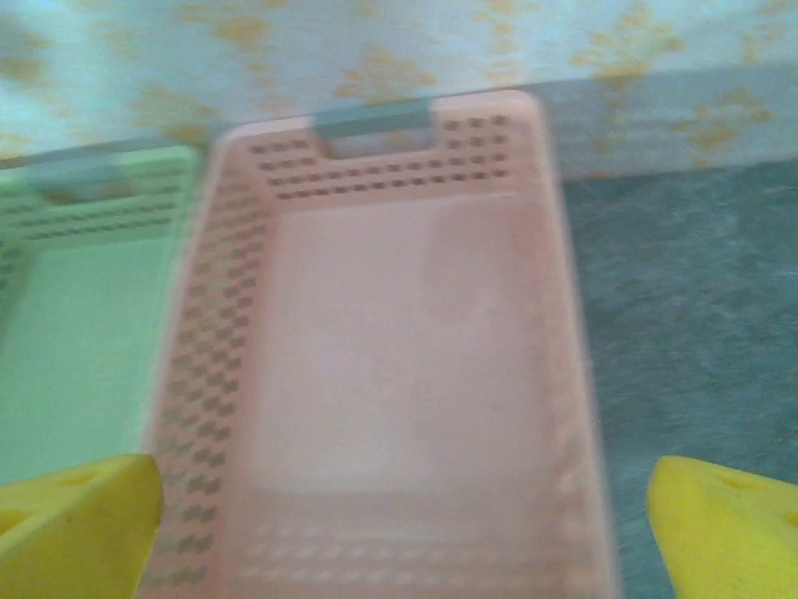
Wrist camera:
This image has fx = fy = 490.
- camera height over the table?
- 29.9 cm.
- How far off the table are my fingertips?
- 20.1 cm.
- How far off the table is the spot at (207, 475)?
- 3.2 cm.
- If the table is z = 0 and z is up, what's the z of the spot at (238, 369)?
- 1.8 cm.
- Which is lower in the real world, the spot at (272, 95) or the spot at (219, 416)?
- The spot at (219, 416).
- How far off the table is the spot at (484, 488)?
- 0.0 cm.
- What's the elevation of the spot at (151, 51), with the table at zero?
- 14.3 cm.
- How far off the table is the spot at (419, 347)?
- 0.0 cm.
